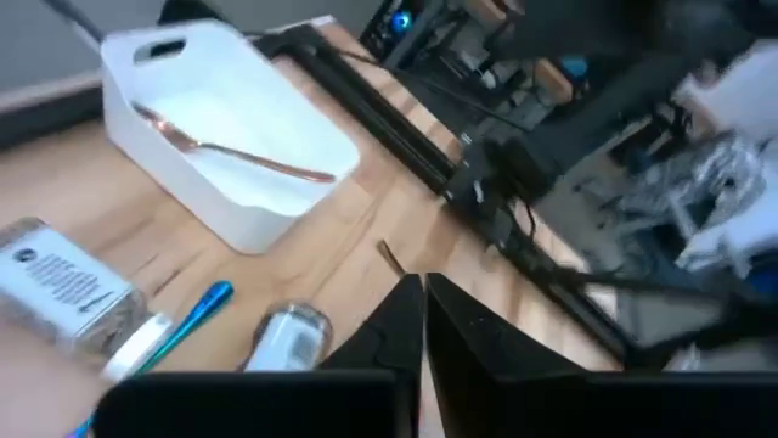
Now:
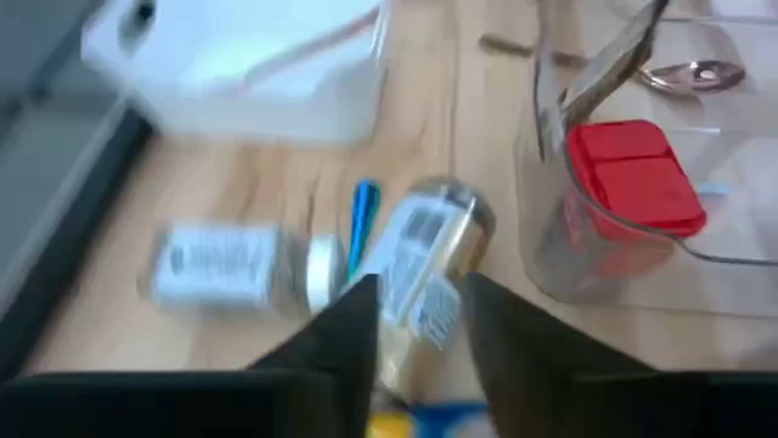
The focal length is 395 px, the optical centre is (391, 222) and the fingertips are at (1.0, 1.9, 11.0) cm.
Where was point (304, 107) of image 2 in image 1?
[225, 205]
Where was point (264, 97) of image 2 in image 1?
[200, 174]
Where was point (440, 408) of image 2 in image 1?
out of view
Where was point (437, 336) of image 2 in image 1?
out of view
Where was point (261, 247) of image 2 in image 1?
[111, 288]
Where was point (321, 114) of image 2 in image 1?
[234, 217]
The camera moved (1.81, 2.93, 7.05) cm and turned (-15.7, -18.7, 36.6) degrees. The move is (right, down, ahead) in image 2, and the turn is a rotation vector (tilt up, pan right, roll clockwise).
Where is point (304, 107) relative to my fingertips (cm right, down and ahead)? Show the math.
Match in image 1: (225, 205)
Lens distortion: small
With the camera's turn undone = (225, 205) rotated by (15.7, 18.7, -36.6) degrees = (342, 164)
Parallax in y = 164 - 107 = 57 px
Pixels from centre = 164 - 222 = -58 px
Depth = (focal length * move down - pixels from centre * move ahead) / parallax = (395 * 2.93 - (-58) * 7.05) / 57 = (1157.35 - (-408.9)) / 57 = 1566.25 / 57 = 27.5 cm
Right of the camera = (x - centre x) * depth / focal length = (304 - 391) * 27.5 / 395 = -6.1 cm
Down from the camera = (y - centre y) * depth / focal length = (107 - 222) * 27.5 / 395 = -8.0 cm
From the fingertips = (right, down, depth) - fingertips = (-6.1, -8.0, 27.5) - (1.0, 1.9, 11.0) = (-7.1, -9.9, 16.5) cm
Between the fingers? no
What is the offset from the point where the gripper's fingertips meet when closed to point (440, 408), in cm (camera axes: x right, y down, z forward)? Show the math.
Match in image 1: out of view, so can't triangulate
Estimated depth: about 21.0 cm
Right of the camera = (x - centre x) * depth / focal length = (440 - 391) * 21.0 / 395 = 2.6 cm
Down from the camera = (y - centre y) * depth / focal length = (408 - 222) * 21.0 / 395 = 9.9 cm
From the fingertips = (right, down, depth) - fingertips = (2.6, 9.9, 21.0) - (1.0, 1.9, 11.0) = (1.6, 8.0, 10.0) cm
Between the fingers? no
